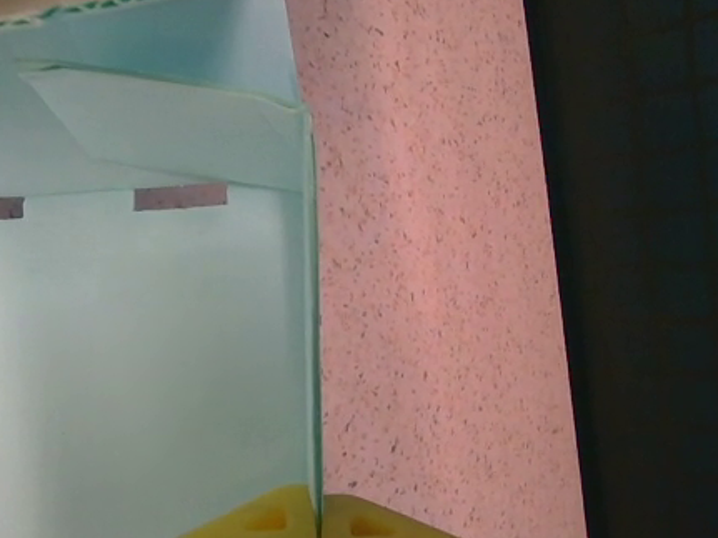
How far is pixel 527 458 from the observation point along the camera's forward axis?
1.351ft

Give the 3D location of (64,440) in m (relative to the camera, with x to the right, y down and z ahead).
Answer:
(-0.066, 0.038, 0.140)

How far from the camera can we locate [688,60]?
41.9 cm

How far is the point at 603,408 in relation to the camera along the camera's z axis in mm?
493

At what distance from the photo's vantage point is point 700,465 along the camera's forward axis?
0.46 meters

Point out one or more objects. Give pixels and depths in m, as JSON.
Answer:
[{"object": "side wall", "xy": [77, 375], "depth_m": 0.140}]

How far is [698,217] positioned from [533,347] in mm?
135

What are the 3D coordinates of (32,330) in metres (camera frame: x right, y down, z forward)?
(-0.073, 0.014, 0.141)

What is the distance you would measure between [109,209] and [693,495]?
0.47m

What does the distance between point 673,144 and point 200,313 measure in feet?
1.28

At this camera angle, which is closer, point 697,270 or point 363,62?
point 363,62

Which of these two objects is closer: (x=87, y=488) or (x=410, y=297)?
(x=87, y=488)

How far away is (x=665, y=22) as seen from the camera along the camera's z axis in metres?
0.42

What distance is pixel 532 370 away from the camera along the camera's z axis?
42.5cm

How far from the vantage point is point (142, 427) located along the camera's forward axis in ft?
0.45

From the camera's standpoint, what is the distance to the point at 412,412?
1.019ft

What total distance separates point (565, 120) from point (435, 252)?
0.643 ft

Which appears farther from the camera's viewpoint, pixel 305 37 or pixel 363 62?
pixel 363 62
